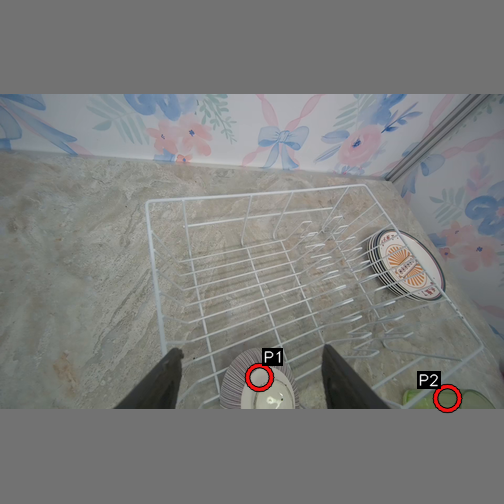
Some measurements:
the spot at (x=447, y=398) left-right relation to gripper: Right
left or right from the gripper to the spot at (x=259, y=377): Right
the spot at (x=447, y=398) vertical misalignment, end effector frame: Down 8 inches
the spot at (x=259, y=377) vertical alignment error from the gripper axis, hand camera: Down 5 inches
